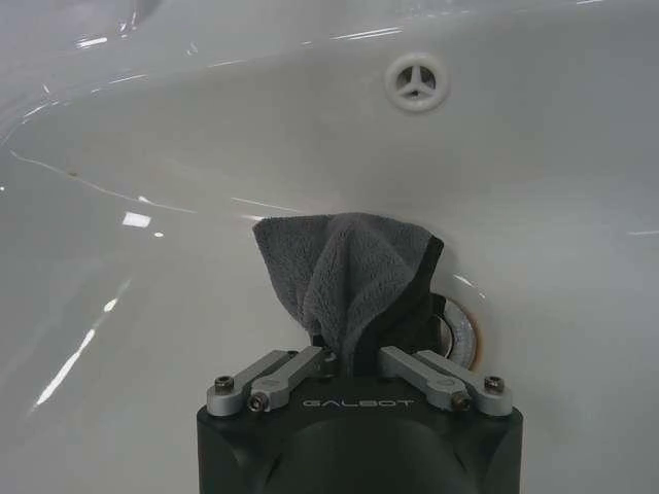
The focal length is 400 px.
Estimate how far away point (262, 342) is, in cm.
24.4
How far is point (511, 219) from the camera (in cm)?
21.1
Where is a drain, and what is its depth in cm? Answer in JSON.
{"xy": [415, 79], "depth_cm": 17.5}
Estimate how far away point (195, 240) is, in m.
0.266
